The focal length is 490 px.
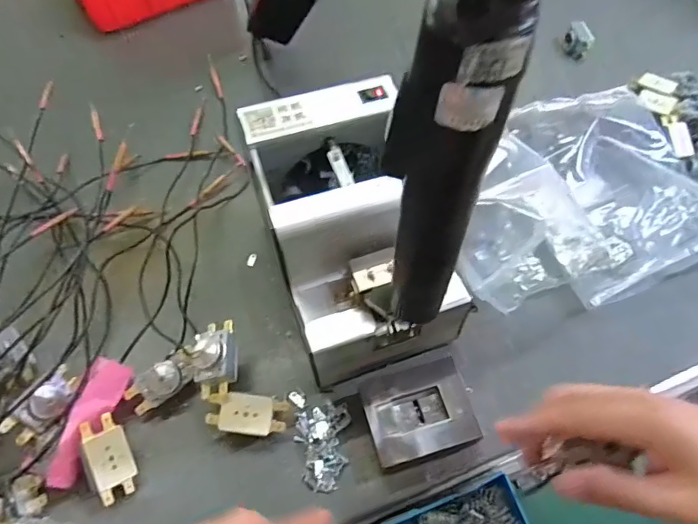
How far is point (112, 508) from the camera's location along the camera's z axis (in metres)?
0.36

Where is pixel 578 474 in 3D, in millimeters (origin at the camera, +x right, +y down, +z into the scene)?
(126, 117, 261)

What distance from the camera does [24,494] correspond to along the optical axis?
0.34m

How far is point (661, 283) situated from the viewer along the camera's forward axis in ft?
1.42

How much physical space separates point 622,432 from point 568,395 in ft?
0.11

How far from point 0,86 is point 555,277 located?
75.8cm

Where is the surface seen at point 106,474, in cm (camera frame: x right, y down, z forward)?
(-17.1, 15.2, 35.2)

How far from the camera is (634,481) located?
9.81 inches

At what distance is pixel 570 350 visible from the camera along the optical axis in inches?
16.84

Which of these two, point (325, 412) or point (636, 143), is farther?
point (636, 143)

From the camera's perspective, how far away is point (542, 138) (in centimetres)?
49.7

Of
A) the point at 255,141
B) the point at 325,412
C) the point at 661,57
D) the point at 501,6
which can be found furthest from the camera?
the point at 661,57

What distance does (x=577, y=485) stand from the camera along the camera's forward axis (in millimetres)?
260

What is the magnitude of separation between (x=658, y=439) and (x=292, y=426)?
0.25 metres

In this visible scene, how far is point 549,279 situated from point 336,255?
0.697 feet

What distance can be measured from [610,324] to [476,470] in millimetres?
181

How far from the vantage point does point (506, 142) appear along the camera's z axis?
1.471 ft

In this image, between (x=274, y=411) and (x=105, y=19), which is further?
(x=105, y=19)

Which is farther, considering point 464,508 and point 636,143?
point 636,143

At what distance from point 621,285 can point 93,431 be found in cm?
44.4

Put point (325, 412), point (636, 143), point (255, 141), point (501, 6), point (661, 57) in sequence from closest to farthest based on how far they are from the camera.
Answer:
point (501, 6) → point (255, 141) → point (325, 412) → point (636, 143) → point (661, 57)

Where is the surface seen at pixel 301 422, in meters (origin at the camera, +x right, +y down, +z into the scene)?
(-0.037, 0.128, 0.388)

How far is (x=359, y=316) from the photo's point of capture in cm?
35.7
